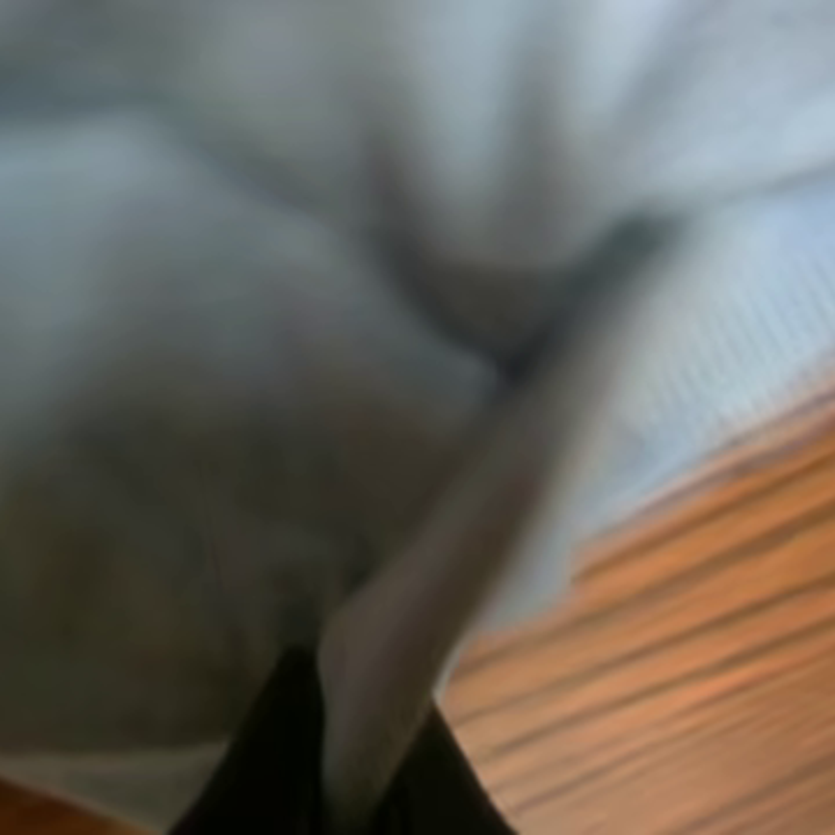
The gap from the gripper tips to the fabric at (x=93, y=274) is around 61 mm.
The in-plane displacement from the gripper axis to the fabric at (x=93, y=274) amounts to 32 mm to the left and 46 mm up.
